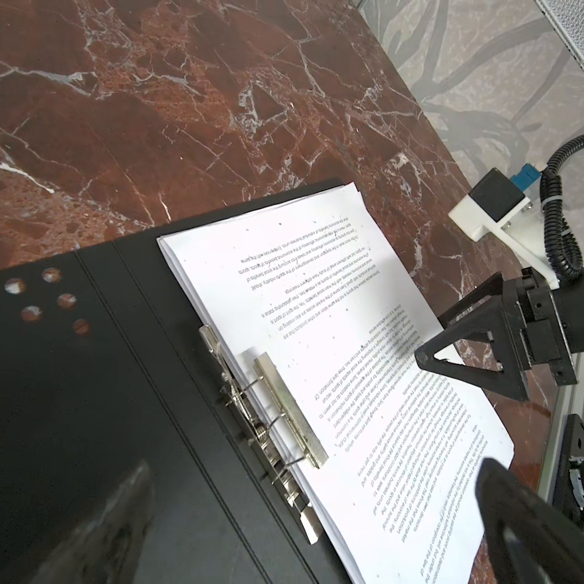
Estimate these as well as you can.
If the gripper were to line up with the metal clip, would it shift left or right?
Going by the photo, left.

Approach-axis distance from fingertips to the metal clip, please. Answer in m.
Roughly 0.080 meters ahead of the tips.

